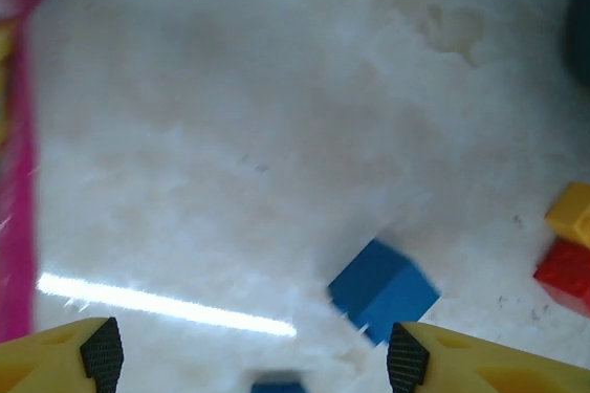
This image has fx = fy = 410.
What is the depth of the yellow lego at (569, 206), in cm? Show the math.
Actual size ~ 3.7 cm
Edge pixels: (569, 183), (569, 240)
Size in pixels = 240 - 183 = 57 px
Distance = focal length * actual size / size in pixels = 410 * 3.7 / 57 = 26.6 cm
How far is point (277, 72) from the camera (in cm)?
19.1
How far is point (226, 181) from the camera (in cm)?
19.5
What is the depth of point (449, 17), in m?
0.213
